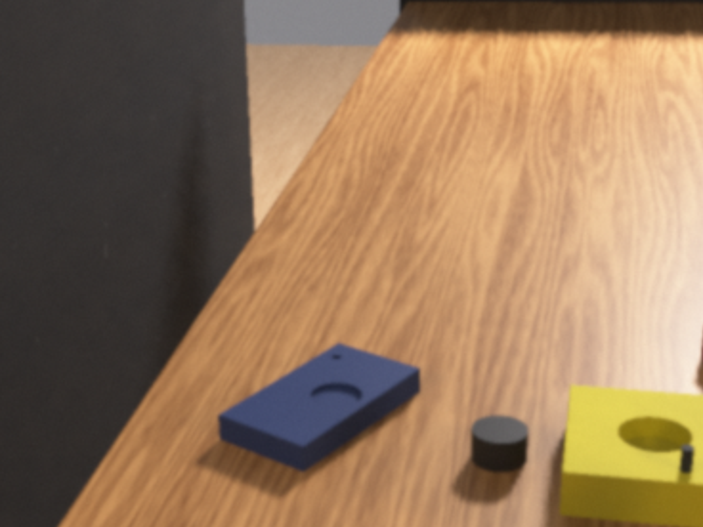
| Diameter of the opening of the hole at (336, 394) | 2.9cm |
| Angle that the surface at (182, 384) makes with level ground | 0° |
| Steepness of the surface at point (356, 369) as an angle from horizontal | 0° |
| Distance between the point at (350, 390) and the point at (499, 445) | 10.4cm |
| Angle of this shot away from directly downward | 67° |
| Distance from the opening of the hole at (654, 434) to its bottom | 1.2cm |
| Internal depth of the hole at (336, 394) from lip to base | 0.3cm |
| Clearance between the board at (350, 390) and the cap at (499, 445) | 6.1cm |
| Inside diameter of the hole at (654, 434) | 3.7cm |
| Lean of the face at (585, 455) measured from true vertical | 90° |
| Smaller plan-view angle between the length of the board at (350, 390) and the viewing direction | 37° |
